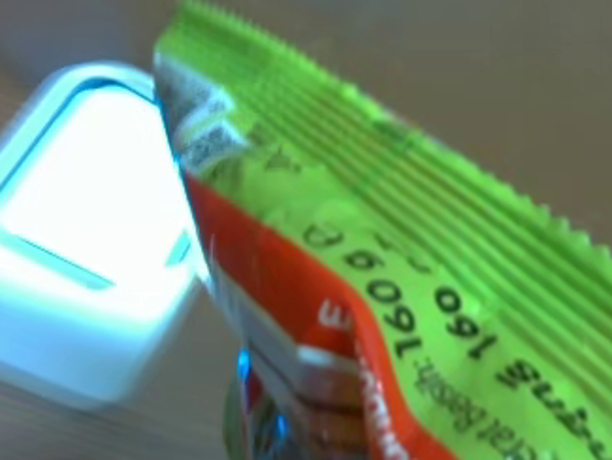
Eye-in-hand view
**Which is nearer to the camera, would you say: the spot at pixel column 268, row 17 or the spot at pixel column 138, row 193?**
the spot at pixel column 138, row 193

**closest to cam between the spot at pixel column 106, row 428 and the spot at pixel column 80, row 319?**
the spot at pixel column 80, row 319

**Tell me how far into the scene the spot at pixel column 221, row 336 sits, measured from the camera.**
33.7 centimeters

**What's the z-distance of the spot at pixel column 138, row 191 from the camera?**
26.6 centimeters

